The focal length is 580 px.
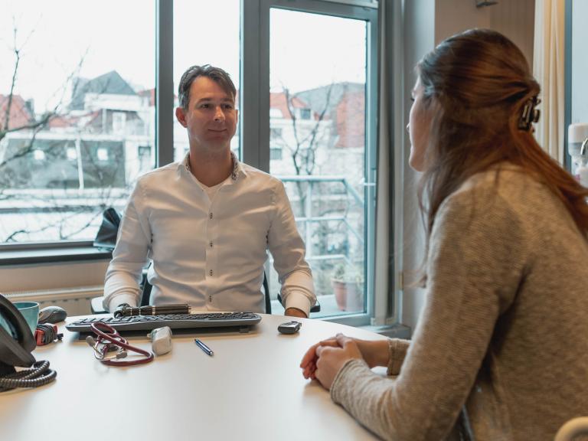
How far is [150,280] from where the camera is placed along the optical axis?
2.15 metres

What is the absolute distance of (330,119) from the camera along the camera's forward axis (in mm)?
3750

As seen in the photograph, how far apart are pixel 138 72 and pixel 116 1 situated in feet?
1.22

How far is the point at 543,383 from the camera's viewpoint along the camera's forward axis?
0.77 meters

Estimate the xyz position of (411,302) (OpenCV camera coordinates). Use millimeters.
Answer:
(753, 522, 3734)

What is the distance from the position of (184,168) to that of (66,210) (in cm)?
116

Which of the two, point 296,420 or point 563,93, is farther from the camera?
point 563,93

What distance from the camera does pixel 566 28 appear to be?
9.41 ft

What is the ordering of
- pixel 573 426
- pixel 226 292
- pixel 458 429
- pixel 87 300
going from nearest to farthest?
pixel 573 426 < pixel 458 429 < pixel 226 292 < pixel 87 300

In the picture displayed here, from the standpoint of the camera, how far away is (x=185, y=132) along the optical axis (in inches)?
127

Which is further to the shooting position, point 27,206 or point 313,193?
point 313,193

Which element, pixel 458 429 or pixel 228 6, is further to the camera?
pixel 228 6

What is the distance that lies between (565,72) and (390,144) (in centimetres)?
109

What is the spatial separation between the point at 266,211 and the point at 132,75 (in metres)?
1.42

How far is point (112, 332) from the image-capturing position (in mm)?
1353

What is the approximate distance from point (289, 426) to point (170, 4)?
273cm

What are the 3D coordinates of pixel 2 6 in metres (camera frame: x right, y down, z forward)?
(-1.41, -1.04, 2.83)

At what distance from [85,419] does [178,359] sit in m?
0.32

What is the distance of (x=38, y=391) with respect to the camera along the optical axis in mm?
1068

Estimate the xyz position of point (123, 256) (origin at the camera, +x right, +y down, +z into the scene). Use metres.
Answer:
(-0.62, 0.13, 2.12)

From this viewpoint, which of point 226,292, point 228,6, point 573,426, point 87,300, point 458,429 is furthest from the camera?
point 228,6

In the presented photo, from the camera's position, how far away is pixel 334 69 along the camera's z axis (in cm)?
373

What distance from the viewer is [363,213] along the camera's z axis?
3854mm
